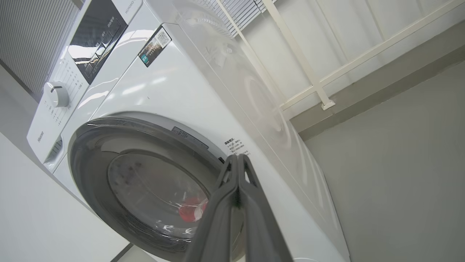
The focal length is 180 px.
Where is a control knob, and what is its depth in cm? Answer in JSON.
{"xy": [56, 94], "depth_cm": 36.0}
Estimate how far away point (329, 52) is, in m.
1.071
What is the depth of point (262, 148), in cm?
34.0
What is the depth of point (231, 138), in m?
0.327
